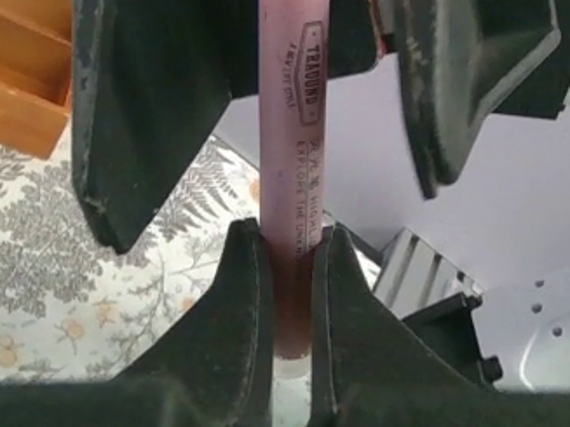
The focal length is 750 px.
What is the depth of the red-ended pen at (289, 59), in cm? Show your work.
Physical span ≈ 1.0 cm
Edge pixels: (260, 59), (326, 59)
Span in pixels = 326 - 260 = 66 px
Distance = focal length * physical span / span in pixels = 750 * 1.0 / 66 = 11.4 cm
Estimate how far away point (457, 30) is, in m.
0.126
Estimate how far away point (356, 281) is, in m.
0.112
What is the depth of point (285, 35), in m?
0.114
